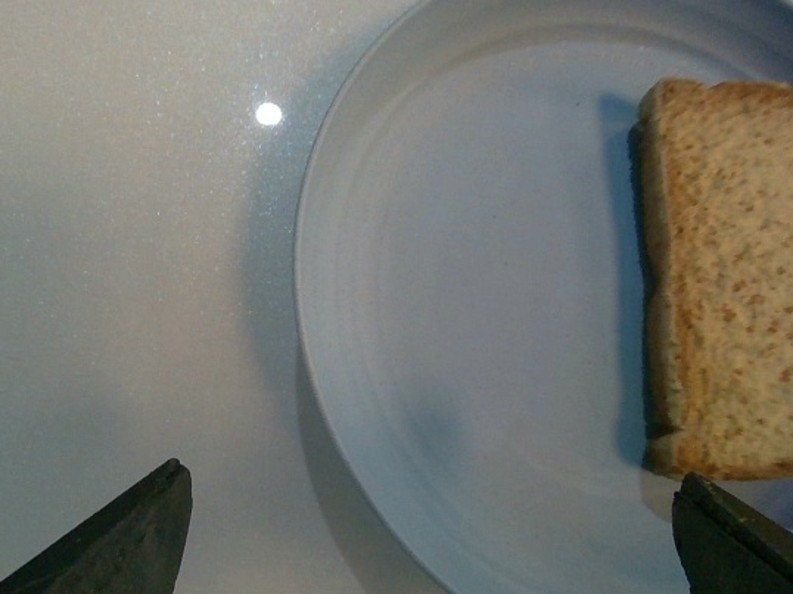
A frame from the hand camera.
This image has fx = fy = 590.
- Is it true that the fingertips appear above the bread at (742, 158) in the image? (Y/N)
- N
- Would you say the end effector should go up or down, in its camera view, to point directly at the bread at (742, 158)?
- up
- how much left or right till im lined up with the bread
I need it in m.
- right 0.091 m
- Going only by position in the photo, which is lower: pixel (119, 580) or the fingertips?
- pixel (119, 580)
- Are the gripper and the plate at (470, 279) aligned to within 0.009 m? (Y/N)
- N
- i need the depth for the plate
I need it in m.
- 0.172 m
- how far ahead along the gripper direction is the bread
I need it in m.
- 0.089 m
